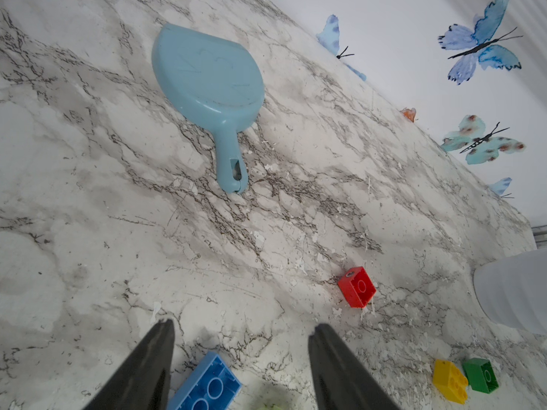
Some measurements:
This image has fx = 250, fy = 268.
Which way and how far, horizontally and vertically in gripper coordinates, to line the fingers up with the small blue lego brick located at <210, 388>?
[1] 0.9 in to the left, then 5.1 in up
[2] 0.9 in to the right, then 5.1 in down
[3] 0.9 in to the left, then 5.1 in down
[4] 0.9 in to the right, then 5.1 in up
3
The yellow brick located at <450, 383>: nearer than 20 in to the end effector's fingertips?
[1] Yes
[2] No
1
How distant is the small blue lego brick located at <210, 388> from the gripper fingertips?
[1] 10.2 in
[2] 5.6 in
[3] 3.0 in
2
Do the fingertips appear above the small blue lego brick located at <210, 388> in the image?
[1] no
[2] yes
2
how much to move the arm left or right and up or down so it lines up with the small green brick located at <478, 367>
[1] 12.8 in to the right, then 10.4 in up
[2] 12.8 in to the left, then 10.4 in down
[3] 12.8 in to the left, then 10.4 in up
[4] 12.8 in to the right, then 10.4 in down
4
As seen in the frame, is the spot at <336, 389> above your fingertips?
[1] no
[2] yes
1
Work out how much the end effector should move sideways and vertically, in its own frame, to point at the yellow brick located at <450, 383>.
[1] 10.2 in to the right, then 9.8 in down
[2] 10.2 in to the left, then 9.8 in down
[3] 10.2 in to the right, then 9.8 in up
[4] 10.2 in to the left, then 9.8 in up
1
